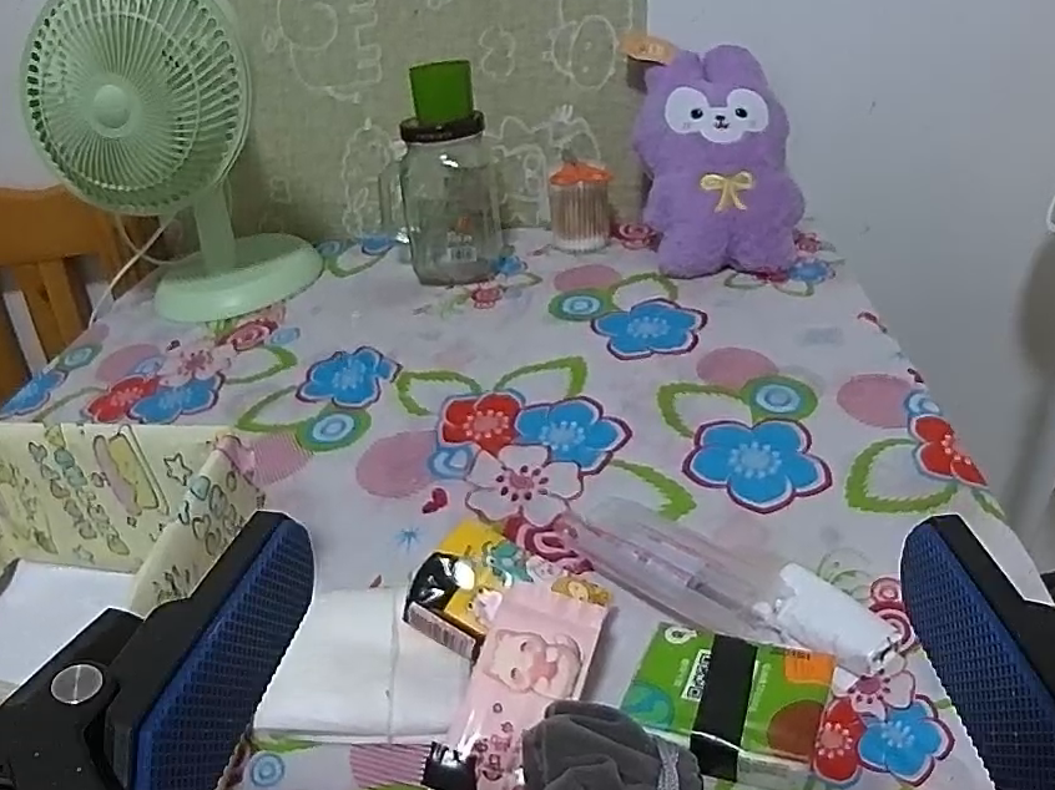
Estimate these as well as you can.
The purple plush rabbit has a depth from the camera of 623 mm.
Measured across, the purple plush rabbit comes to 119 mm.
The camera is separated from the green fan by 483 mm.
